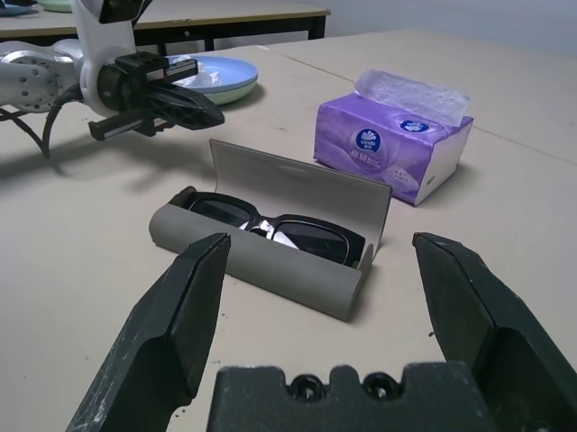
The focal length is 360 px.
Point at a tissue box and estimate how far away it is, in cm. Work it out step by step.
Position in the image: (367, 139)
Edge pixels: (316, 135), (456, 164)
Apparent size = √((456 − 316)² + (164 − 135)²) = 143 px
Real size ≈ 14.1 cm
Depth = focal length × real size / apparent size = 360 × 14.1 / 143 = 35.5 cm
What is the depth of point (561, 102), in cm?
59.9
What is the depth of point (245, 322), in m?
0.217
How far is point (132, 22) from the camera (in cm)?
32.1
